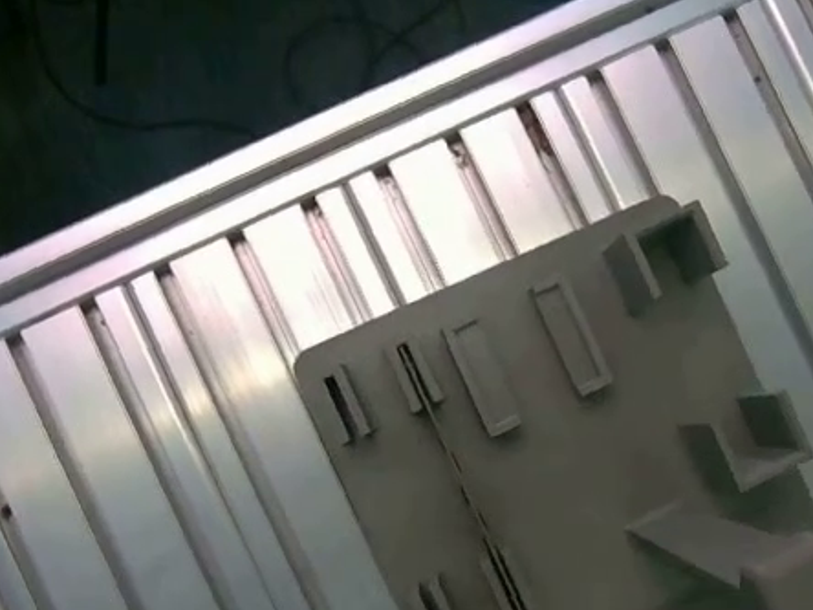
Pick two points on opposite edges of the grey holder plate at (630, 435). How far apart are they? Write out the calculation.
Physical size ≈ 20.2 cm
Edges: (383, 575), (788, 398)
Size in pixels = sqrt((788 - 383)^2 + (575 - 398)^2) = 442 px
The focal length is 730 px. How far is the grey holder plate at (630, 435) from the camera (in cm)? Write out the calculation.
Distance = focal length * physical size / size in pixels = 730 * 20.2 / 442 = 33.4 cm
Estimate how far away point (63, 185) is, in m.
1.19
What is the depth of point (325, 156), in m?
0.36
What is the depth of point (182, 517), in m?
0.35
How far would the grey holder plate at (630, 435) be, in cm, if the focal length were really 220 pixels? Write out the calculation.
Distance = focal length * physical size / size in pixels = 220 * 20.2 / 442 = 10.1 cm
